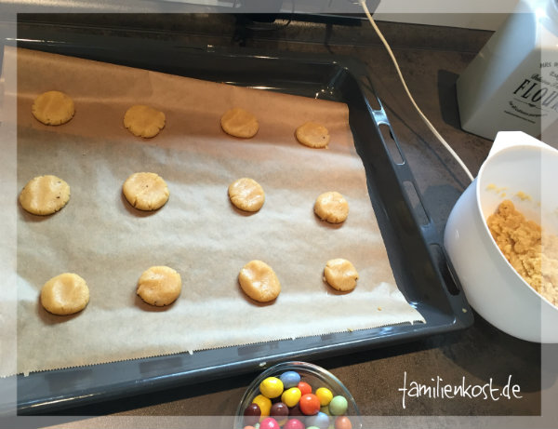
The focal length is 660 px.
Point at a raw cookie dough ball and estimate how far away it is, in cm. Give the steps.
Position in the image: (45, 194)
Opposite edges: (19, 201), (69, 189)
Size in the image = sqrt((69 - 19)^2 + (201 - 189)^2) = 51 px
True size: about 4.8 cm
Distance = focal length * true size / size in the image = 660 * 4.8 / 51 = 62.1 cm
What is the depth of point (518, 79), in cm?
75.2
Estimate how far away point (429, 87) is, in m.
0.882
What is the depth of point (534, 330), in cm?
61.6
